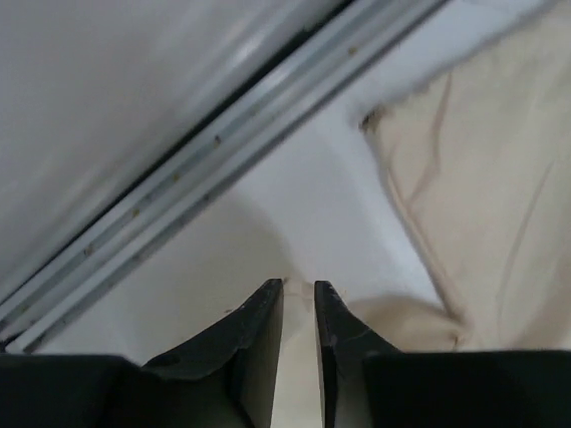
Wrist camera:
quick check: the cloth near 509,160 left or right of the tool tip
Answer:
Right.
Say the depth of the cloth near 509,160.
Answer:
About 30.8 centimeters.
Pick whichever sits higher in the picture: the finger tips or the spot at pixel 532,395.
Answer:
The finger tips.
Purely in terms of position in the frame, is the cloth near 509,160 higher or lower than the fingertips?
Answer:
Higher.
